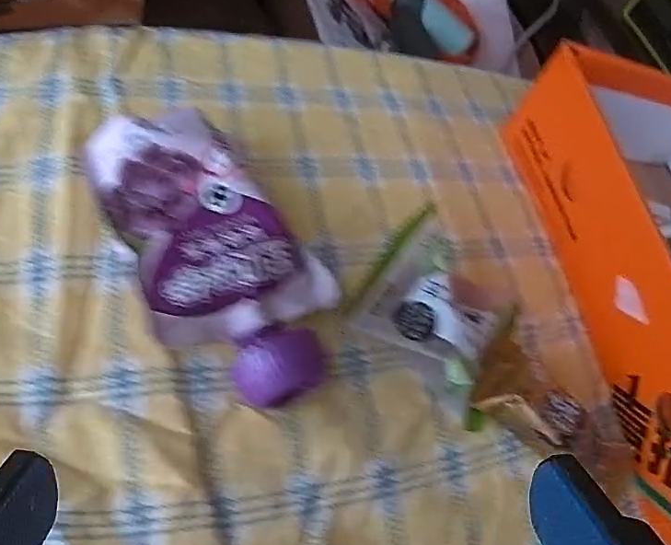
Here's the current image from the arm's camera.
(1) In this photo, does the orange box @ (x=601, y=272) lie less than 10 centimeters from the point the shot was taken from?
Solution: nope
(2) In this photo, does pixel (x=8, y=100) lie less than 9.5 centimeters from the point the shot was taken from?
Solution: nope
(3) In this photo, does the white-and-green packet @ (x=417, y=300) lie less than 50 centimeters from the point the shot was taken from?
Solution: yep
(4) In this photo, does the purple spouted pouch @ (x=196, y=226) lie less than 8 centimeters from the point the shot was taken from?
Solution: nope
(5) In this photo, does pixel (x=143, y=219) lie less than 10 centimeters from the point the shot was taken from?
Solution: nope
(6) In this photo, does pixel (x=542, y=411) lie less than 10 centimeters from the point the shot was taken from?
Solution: nope
